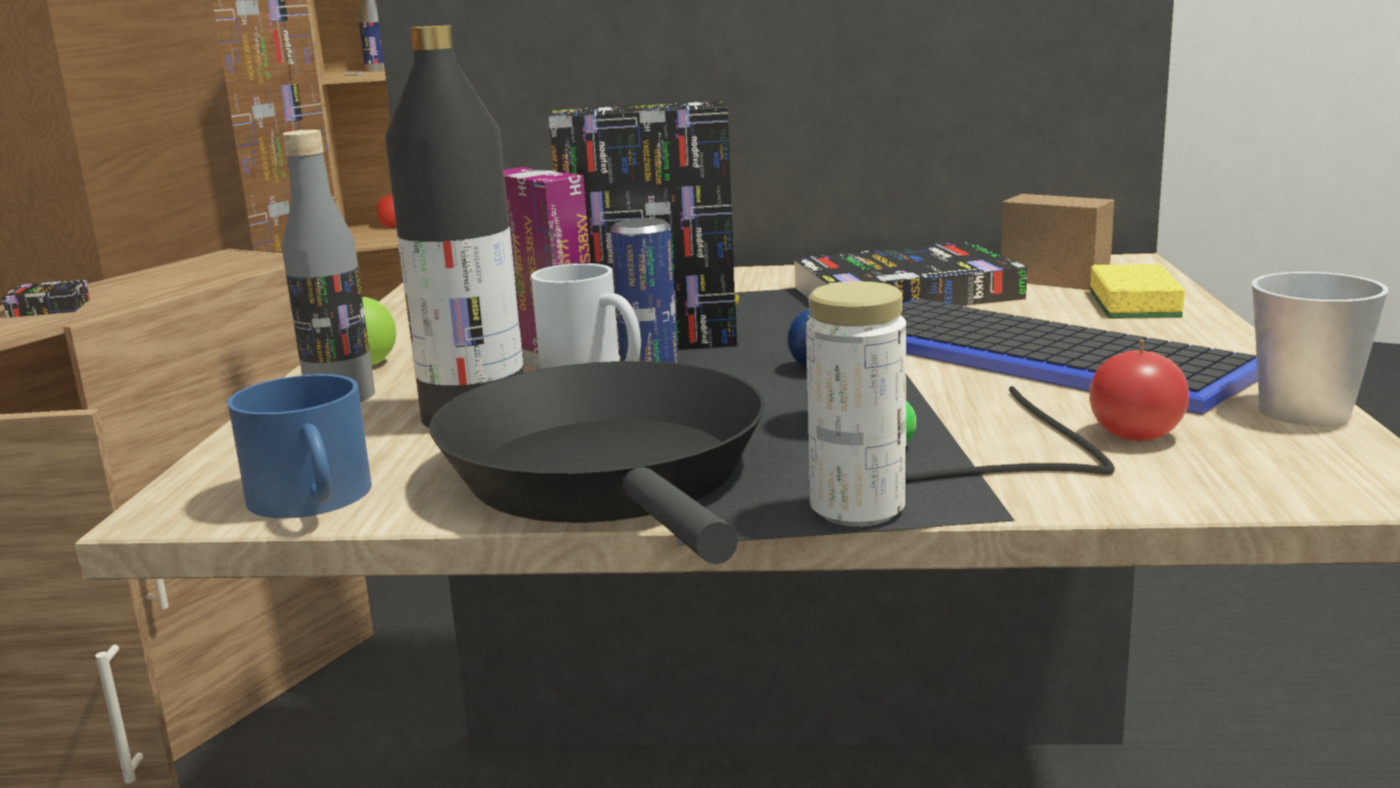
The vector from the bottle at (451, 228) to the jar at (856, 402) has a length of 36.5 cm.
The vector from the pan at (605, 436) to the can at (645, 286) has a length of 18.1 cm.
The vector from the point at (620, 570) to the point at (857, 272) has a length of 59.6 cm.
